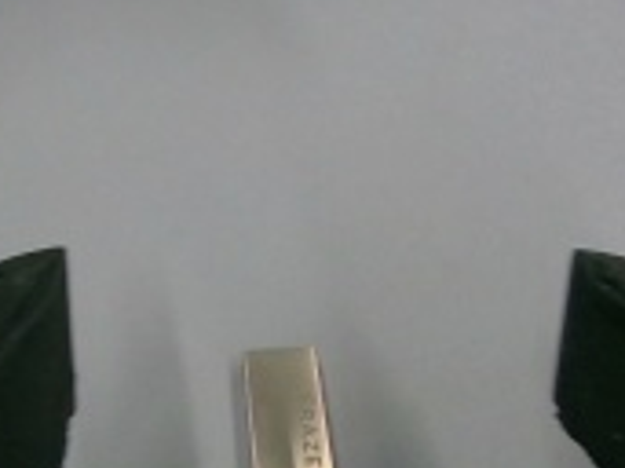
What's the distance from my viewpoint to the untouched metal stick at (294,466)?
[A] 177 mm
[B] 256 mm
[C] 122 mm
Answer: C
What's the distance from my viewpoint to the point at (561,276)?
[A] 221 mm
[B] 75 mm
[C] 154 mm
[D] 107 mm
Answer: C
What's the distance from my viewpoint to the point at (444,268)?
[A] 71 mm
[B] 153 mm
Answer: B
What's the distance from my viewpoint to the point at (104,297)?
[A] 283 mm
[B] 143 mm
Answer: B
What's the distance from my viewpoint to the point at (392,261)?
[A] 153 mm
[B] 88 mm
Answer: A
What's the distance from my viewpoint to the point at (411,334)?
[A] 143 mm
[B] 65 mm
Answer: A
